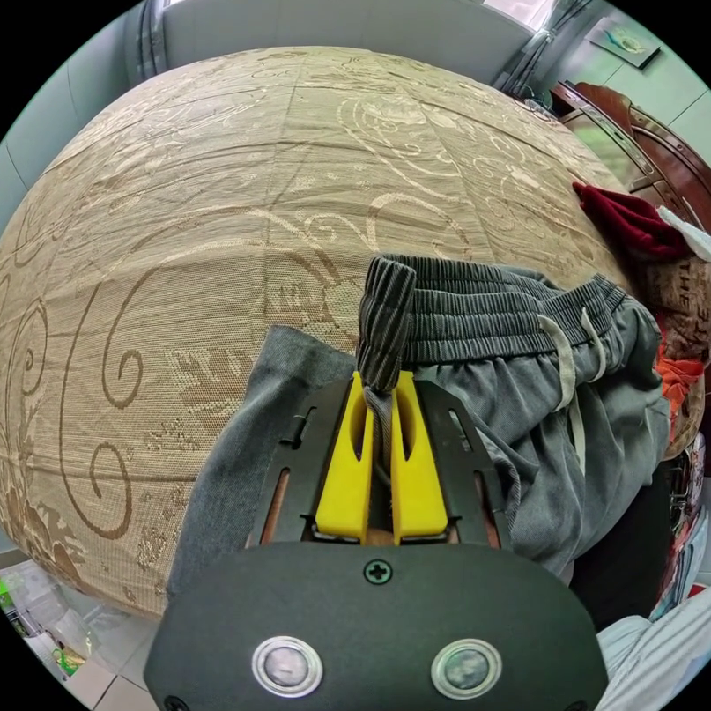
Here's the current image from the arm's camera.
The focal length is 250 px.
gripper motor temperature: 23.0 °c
Input: Report the depth value at the beige patterned bedspread at [216, 195].
Output: The distance from the camera to the beige patterned bedspread at [216, 195] is 225 millimeters.
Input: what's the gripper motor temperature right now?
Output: the gripper motor is at 23.0 °c.
Input: How much farther away does pixel [262, 366] sit than pixel [228, 450]?
Output: Relative to pixel [228, 450], pixel [262, 366] is further back by 28 millimeters.
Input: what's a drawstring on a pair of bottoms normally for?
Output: it's for tightening or loosening the waist so they fit snugly.
Input: Pixel [209, 411] vs pixel [204, 196]: is the first one nearer the camera?
Output: yes
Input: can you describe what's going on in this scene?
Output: a gripper with yellow fingertips is pinching a piece of grey clothing with an elastic waistband on a large beige surface covered in swirly patterns. more fabric and clothes in red, orange and white are piled up on the right. there are pale walls and some curtains in the background.
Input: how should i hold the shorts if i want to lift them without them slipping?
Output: grip them firmly by the elastic waistband and lift slowly so the loose fabric can hang freely.
